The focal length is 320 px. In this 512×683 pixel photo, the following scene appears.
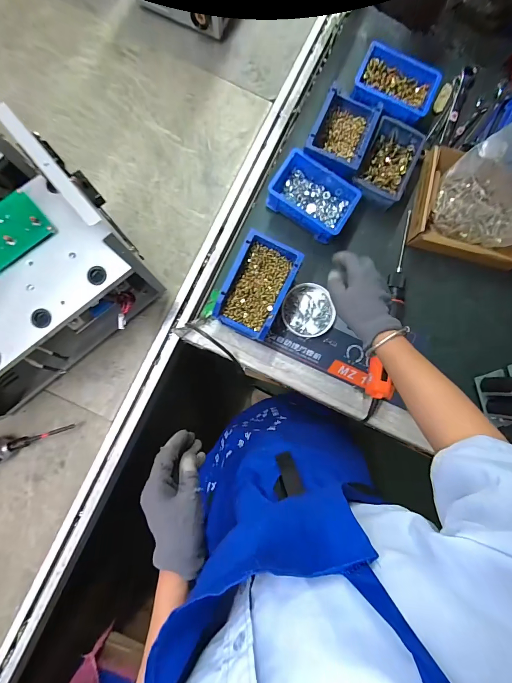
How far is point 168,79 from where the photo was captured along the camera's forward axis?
64.2 cm

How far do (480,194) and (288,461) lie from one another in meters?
0.599

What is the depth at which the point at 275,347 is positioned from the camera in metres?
0.585

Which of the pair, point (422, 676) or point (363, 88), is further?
point (363, 88)

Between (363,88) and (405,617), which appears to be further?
(363,88)

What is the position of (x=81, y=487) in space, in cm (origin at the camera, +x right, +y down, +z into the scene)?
(-31.4, 26.3, 56.9)

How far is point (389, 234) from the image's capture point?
619 millimetres

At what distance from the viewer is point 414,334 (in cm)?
61.1

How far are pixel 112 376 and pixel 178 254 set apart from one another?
25.9 cm

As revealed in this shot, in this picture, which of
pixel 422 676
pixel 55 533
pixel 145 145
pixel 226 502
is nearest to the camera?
pixel 422 676

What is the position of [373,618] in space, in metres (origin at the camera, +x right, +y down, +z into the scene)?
(0.069, 0.162, 0.185)

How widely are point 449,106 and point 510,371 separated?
0.551m

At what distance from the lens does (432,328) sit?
24.03 inches

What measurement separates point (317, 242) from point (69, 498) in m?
0.658

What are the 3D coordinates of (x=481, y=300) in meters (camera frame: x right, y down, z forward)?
(0.452, -0.082, 0.634)

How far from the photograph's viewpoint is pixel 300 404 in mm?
768

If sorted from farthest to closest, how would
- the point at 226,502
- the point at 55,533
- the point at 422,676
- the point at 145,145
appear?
the point at 145,145 → the point at 55,533 → the point at 226,502 → the point at 422,676

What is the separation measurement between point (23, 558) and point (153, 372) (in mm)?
388

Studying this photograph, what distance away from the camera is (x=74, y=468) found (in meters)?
0.572

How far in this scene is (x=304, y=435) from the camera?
616 millimetres

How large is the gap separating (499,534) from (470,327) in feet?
1.722

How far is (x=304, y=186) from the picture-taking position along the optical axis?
59.1 cm
